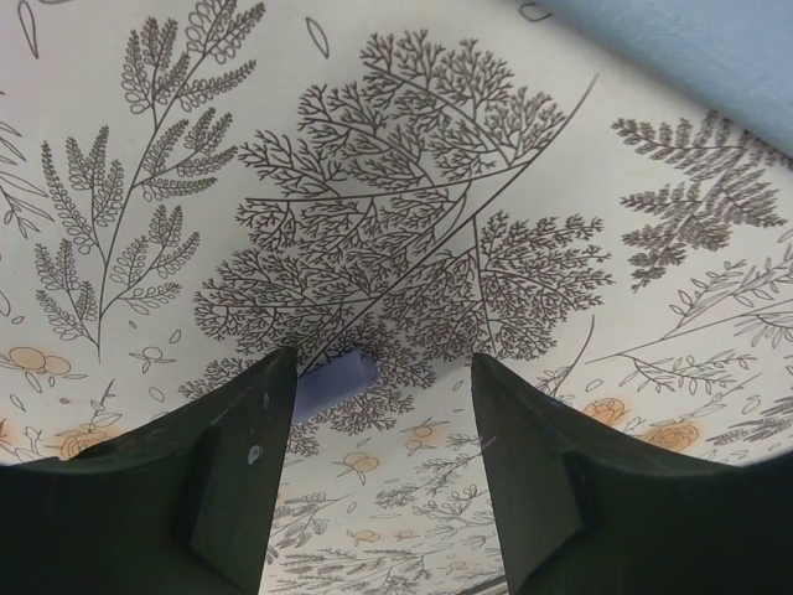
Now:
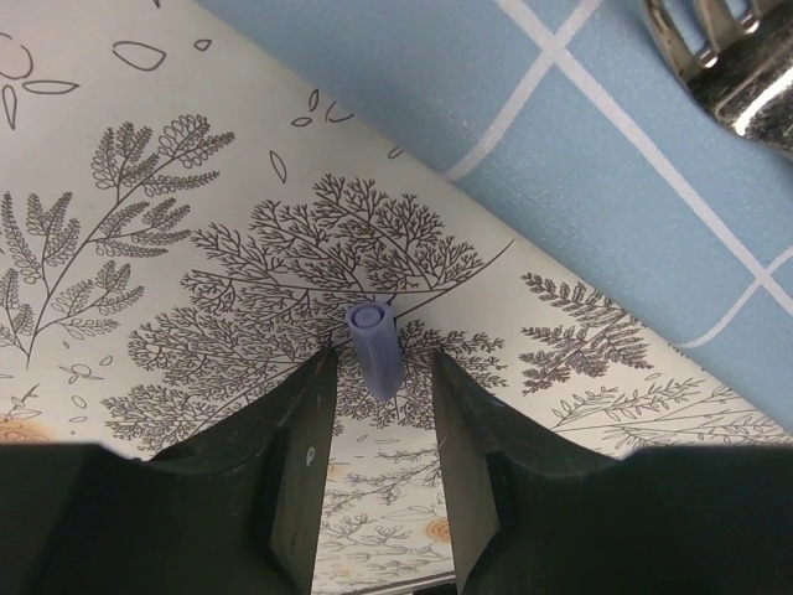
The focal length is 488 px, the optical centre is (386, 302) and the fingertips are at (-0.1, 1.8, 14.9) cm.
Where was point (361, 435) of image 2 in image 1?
[456, 381]
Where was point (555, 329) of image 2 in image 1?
[661, 191]
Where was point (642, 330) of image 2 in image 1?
[767, 171]
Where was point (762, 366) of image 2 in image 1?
out of view
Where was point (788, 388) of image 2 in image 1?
out of view
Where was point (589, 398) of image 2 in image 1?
[712, 281]
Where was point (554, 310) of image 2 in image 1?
[656, 165]
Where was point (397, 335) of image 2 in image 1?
[479, 238]
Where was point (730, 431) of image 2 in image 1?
out of view
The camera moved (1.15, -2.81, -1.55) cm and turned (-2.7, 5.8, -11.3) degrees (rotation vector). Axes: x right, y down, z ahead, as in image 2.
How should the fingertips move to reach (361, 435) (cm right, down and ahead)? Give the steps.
In image 1: (456, 381)
Lens distortion: small
Corrected for the turn = (456, 381) rotated by (2.7, -5.8, 11.3) degrees = (392, 364)
Shift in y = 364 − 435 = -71 px
Pixels from centre = 364 − 302 = 62 px
Depth = (focal length × move down − pixels from centre × move ahead) / shift = (488 × (-2.81) − 62 × (-1.55)) / (-71) = (-1371.28 − (-96.1)) / (-71) = -1275.18 / (-71) = 18.0 cm
Right of the camera = (x − centre x) × depth / focal length = (361 − 386) × 18.0 / 488 = -0.9 cm
Down from the camera = (y − centre y) × depth / focal length = (435 − 302) × 18.0 / 488 = 4.9 cm
From the fingertips = (right, down, depth) − fingertips = (-0.9, 4.9, 18.0) − (-0.1, 1.8, 14.9) = (-0.8, 3.1, 3.1) cm
Is that point where the fingertips would close? no
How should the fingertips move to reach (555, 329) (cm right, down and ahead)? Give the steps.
In image 1: (661, 191)
Lens distortion: small
Corrected for the turn = (661, 191) rotated by (2.7, -5.8, 11.3) degrees = (619, 222)
Shift in y = 222 − 329 = -107 px
Pixels from centre = 222 − 302 = -80 px
Depth = (focal length × move down − pixels from centre × move ahead) / shift = (488 × (-2.81) − (-80) × (-1.55)) / (-107) = (-1371.28 − 124) / (-107) = -1495.28 / (-107) = 14.0 cm
Right of the camera = (x − centre x) × depth / focal length = (555 − 386) × 14.0 / 488 = 4.8 cm
Down from the camera = (y − centre y) × depth / focal length = (329 − 302) × 14.0 / 488 = 0.8 cm
From the fingertips = (right, down, depth) − fingertips = (4.8, 0.8, 14.0) − (-0.1, 1.8, 14.9) = (4.9, -1.0, -0.9) cm
Is that point where the fingertips would close? maybe
